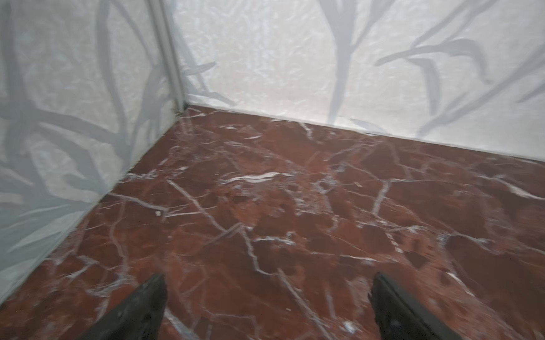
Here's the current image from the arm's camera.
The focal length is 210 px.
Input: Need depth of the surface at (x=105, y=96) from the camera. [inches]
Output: It's roughly 14.4 in from the lens.
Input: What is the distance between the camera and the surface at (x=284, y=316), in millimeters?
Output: It's roughly 231 mm from the lens.
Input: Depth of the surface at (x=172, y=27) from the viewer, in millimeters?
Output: Estimated at 450 mm.
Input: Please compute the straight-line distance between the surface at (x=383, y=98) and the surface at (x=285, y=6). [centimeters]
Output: I get 27.0 cm.
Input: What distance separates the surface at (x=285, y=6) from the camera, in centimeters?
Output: Approximately 39.2 cm.
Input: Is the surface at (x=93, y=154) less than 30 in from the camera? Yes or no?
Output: yes
